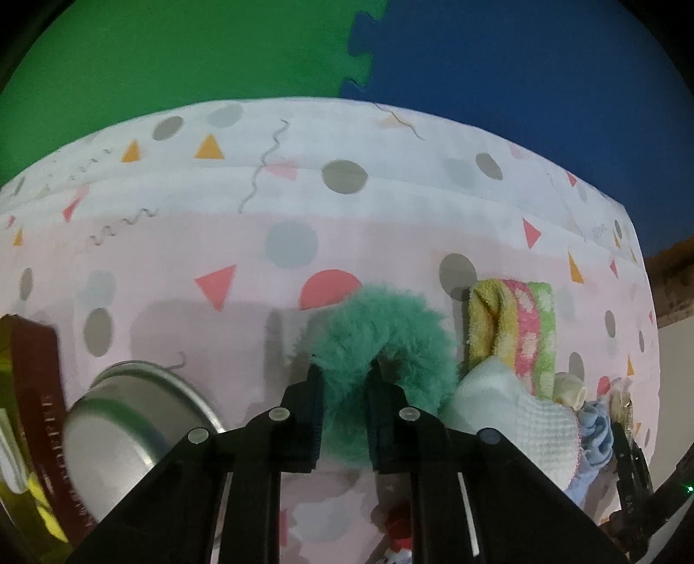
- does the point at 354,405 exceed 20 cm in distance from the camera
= no
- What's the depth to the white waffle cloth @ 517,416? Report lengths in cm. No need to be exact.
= 10
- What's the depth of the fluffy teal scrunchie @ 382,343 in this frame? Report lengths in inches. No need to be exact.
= 5
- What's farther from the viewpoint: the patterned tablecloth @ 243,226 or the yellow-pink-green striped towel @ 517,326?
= patterned tablecloth
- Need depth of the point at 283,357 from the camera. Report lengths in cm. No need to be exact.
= 13
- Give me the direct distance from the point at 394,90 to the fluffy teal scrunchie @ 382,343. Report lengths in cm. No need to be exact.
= 23
